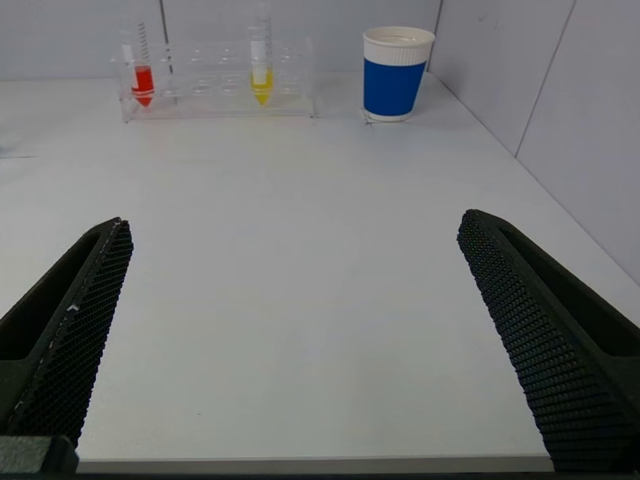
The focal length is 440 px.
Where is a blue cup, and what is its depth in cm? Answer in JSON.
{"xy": [396, 49], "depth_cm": 45.6}
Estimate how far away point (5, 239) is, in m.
0.35
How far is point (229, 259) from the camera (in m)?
0.33
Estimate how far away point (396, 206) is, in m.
0.38
